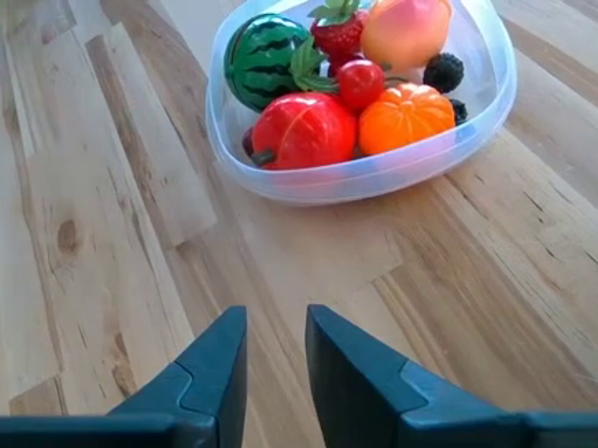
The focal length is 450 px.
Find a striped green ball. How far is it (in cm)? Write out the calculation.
Position in the image: (268, 39)
Opposite edges: (226, 55), (289, 67)
Span in pixels = sqrt((289 - 226)^2 + (67 - 55)^2) = 64 px
Real span: about 4.4 cm
Depth = focal length * real span / span in pixels = 450 * 4.4 / 64 = 30.9 cm
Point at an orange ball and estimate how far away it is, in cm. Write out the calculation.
Position in the image: (409, 115)
Opposite edges: (359, 130), (447, 99)
Span in pixels = sqrt((447 - 359)^2 + (130 - 99)^2) = 93 px
Real span: about 5.2 cm
Depth = focal length * real span / span in pixels = 450 * 5.2 / 93 = 25.2 cm
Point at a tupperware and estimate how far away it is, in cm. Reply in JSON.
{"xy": [369, 177], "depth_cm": 25.0}
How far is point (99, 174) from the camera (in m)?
0.36
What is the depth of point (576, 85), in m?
0.27
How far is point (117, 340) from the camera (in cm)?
28.7
